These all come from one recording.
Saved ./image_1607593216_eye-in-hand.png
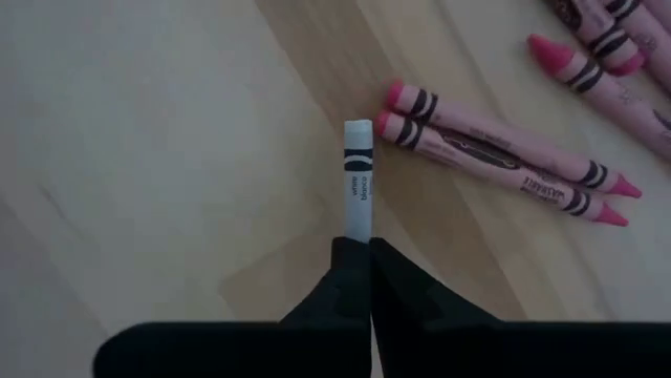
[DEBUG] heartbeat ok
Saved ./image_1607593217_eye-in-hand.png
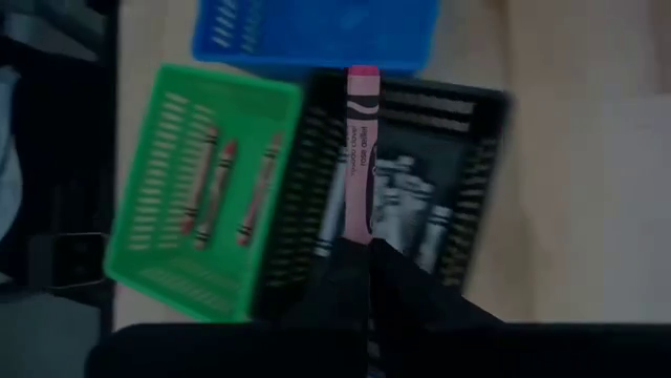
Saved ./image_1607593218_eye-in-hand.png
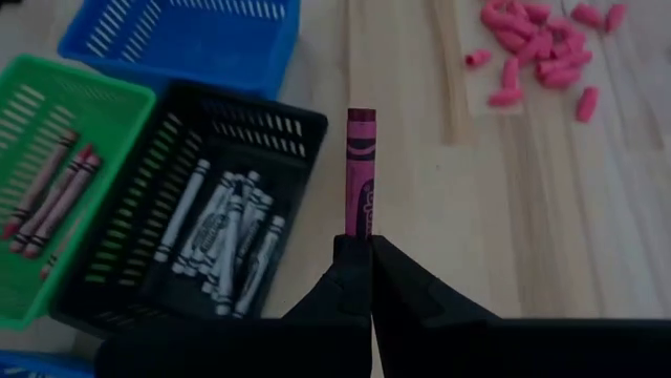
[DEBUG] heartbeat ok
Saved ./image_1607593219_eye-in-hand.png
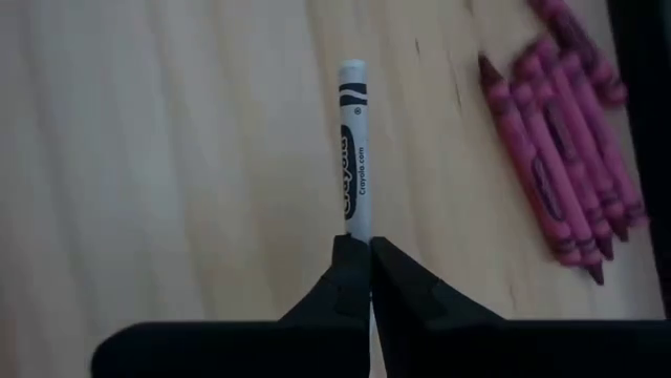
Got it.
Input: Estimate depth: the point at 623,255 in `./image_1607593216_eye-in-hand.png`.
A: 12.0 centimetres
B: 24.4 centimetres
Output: A: 12.0 centimetres
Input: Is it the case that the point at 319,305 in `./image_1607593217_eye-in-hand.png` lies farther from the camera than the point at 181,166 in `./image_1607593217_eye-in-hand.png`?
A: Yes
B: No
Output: B: No
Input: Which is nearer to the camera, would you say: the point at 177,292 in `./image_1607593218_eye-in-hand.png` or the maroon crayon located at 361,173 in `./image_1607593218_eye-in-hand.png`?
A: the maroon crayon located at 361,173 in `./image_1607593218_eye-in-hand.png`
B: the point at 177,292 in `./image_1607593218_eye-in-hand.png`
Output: A: the maroon crayon located at 361,173 in `./image_1607593218_eye-in-hand.png`
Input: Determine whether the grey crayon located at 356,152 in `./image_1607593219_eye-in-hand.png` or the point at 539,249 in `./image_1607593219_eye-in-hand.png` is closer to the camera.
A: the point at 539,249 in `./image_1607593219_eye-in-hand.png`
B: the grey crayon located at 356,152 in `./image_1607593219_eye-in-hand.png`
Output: B: the grey crayon located at 356,152 in `./image_1607593219_eye-in-hand.png`
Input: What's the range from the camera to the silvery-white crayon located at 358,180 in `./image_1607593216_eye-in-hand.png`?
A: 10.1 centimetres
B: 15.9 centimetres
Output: A: 10.1 centimetres
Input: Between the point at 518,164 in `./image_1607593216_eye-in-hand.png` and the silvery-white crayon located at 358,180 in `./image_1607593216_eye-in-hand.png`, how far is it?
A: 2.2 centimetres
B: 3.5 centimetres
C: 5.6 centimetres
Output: C: 5.6 centimetres
